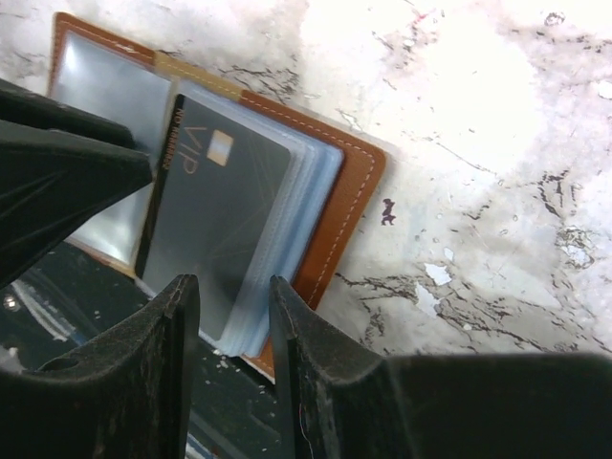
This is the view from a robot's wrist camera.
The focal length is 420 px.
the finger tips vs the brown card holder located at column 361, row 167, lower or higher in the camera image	lower
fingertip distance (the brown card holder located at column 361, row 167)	6.0 centimeters
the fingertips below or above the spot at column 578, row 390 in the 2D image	above
